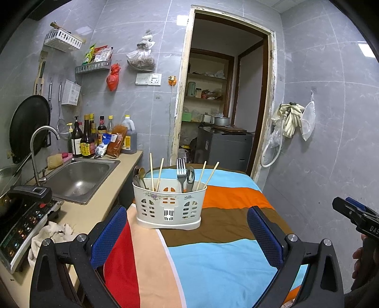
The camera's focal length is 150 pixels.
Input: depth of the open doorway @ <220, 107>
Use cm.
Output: About 222.8 centimeters from the camera.
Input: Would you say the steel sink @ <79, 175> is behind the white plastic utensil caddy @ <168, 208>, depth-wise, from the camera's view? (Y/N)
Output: Y
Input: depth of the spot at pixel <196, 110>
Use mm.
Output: 2226 millimeters, roughly.
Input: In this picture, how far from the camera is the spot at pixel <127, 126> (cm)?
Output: 85.8 centimeters, roughly.
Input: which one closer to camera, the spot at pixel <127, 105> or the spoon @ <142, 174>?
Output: the spoon @ <142, 174>
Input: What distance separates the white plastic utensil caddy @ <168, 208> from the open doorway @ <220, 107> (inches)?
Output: approx 88.3 inches
